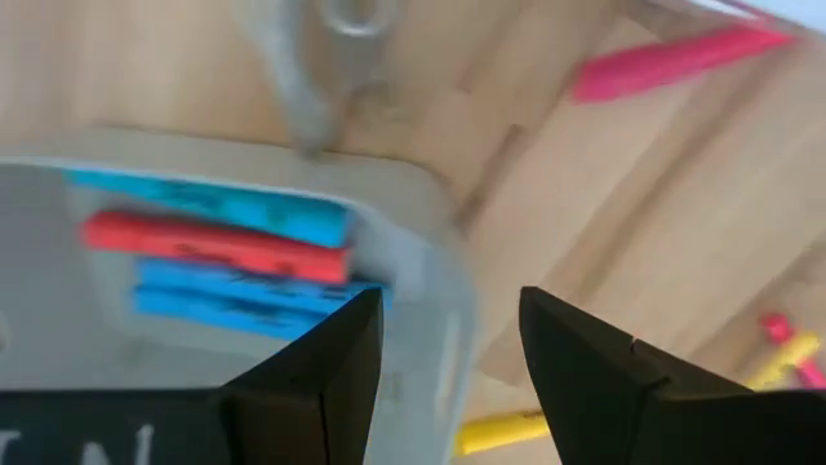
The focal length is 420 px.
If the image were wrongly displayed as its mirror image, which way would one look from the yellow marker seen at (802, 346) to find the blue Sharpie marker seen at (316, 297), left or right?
right
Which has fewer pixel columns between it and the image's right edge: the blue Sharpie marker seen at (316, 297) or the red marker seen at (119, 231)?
the blue Sharpie marker
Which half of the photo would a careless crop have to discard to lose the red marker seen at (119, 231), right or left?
left
